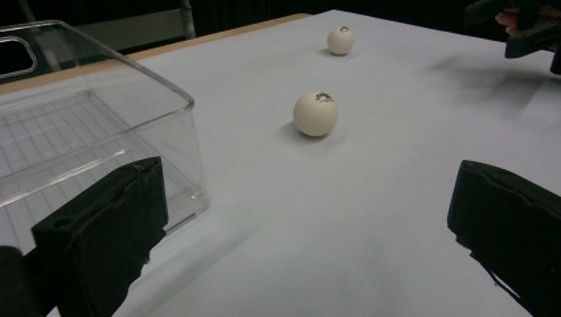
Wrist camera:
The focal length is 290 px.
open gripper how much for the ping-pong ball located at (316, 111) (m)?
0.037 meters
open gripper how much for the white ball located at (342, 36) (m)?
0.037 meters
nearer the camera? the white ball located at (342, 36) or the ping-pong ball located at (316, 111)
The ping-pong ball
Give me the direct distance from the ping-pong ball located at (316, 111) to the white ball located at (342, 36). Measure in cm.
22.9 centimeters
